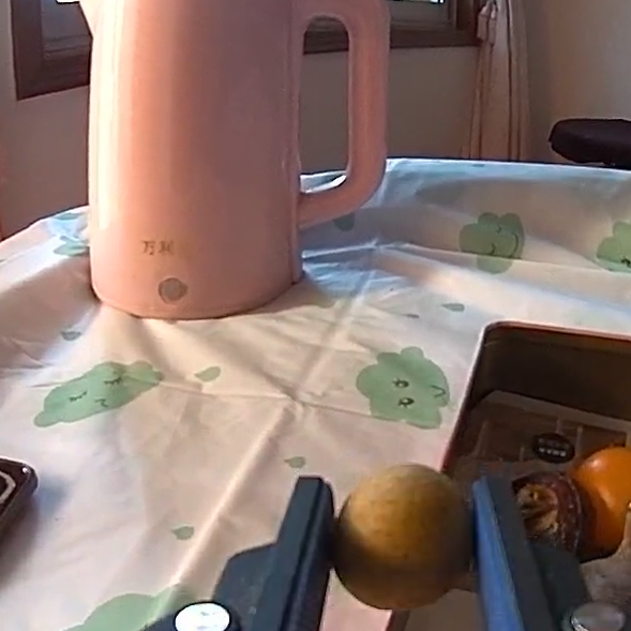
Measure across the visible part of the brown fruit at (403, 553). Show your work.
True span ≈ 2.6 cm
Edge pixels: (403, 464), (403, 610)
Apparent span = 610 − 464 = 146 px
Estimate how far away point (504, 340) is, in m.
0.280
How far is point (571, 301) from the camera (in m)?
0.388
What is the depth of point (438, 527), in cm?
10.7
